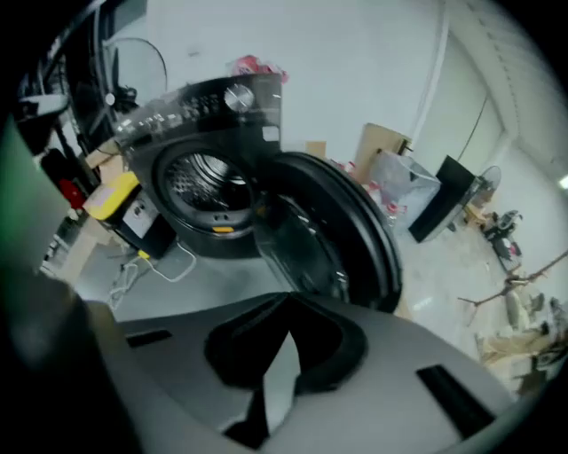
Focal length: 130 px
So how far away from us is the spot at column 270, row 117 in this picture?
11.5 inches.
Tell me how far into the scene the spot at column 302, row 105 sits, measured from the camera.
31.1 inches.
From the spot at column 270, row 117, how far is the spot at column 215, row 262?
33.6 inches.
Camera-to-spot at column 165, row 255 range?
30.8 inches.
Tell me the distance between the camera and the spot at column 215, row 262.
31.7 inches.
What distance is the spot at column 343, row 113 from the camera at?
33.4 inches.
